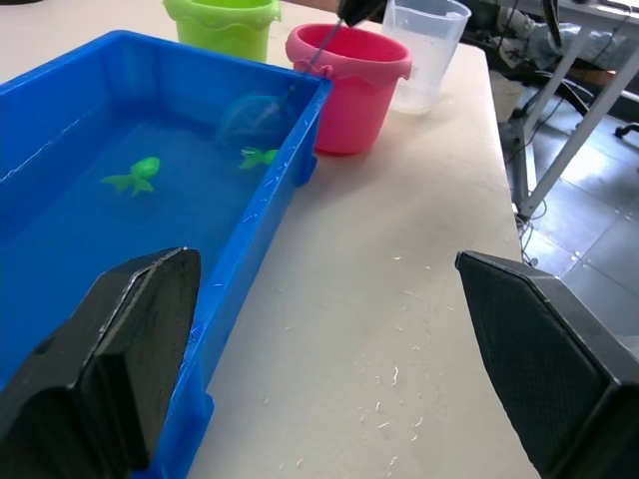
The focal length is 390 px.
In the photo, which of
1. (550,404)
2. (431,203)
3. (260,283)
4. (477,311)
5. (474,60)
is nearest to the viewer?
(550,404)

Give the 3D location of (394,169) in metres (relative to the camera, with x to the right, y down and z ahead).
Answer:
(0.074, -0.067, 0.376)

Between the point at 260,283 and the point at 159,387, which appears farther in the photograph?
the point at 260,283

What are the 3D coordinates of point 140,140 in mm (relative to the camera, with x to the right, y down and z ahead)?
(-146, -82, 324)

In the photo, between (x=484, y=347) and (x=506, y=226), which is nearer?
(x=484, y=347)

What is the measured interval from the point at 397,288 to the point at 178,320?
8.04 inches

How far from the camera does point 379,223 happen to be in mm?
315

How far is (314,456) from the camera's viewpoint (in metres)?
0.183

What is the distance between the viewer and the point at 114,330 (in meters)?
0.059

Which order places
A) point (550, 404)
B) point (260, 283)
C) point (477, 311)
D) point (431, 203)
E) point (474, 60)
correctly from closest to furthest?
point (550, 404)
point (477, 311)
point (260, 283)
point (431, 203)
point (474, 60)

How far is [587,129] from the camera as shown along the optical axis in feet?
4.094

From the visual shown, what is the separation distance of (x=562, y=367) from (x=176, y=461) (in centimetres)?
15.7

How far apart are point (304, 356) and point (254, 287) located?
55 mm

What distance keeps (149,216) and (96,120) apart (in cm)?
10.9

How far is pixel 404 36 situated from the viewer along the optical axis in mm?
410

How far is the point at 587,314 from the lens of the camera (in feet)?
0.210

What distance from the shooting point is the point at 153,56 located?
0.314m

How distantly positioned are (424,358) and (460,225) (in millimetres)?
142

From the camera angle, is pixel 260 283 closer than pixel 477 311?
No

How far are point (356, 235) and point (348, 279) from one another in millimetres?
47

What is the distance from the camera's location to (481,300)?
0.285ft

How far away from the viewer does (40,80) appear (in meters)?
0.250

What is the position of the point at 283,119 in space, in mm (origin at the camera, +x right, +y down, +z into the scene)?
(-28, -97, 317)
